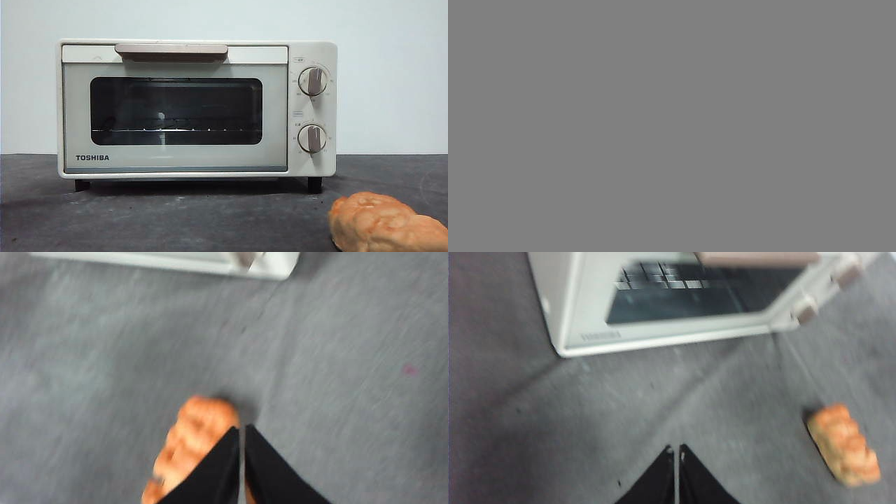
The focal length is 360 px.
In the end effector's own frame, reaching the bread seen at [190, 452] takes a move of 4.2 centimeters to the left, 11.4 centimeters down and 14.2 centimeters forward.
